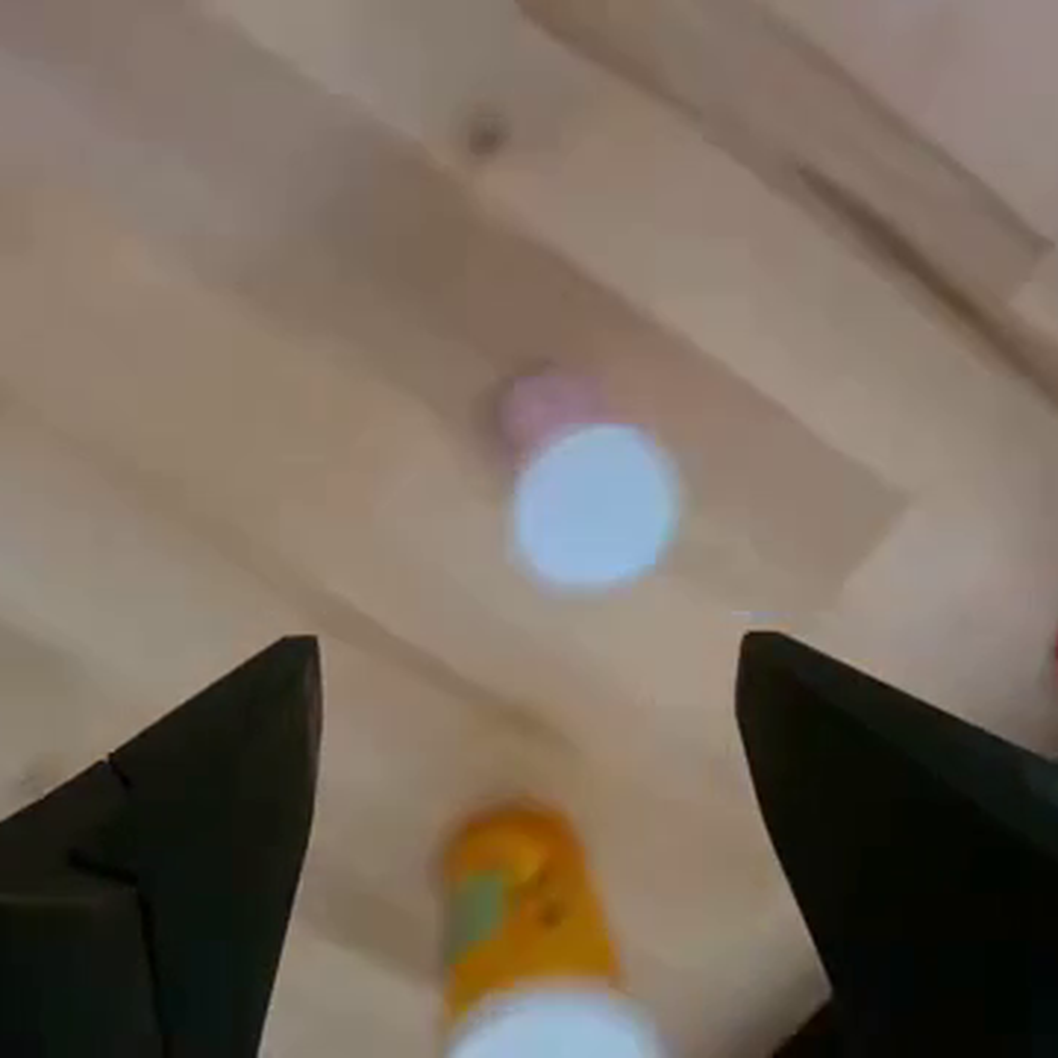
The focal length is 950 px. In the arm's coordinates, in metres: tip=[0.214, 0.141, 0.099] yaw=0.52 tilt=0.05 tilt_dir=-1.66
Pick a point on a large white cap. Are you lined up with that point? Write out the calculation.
Large white cap: pixel (568, 1018)
Going straight down, the gripper lands at: (544, 546)
Offset right in the image ≈ 0.008 m
Offset up in the image ≈ -0.095 m
Image right, in the arm's axes = (cos(yaw), sin(yaw)) = (cos(0.52), sin(0.52)) = (0.868, 0.497)
Image up, in the arm's axes = (-sin(yaw), cos(yaw)) = (-0.497, 0.868)
Move = offset right × image right + offset up × image up = 0.008 × (0.868, 0.497) + (-0.095) × (-0.497, 0.868) = (0.054, -0.078) m
Target = tip + move = (0.214, 0.141) + (0.054, -0.078) = (0.268, 0.063) m
Length of the move = √(0.054² + (-0.078)²) = 0.095 m
Lined up (within 0.02 m)? 0.095 ≥ 0.02, so no
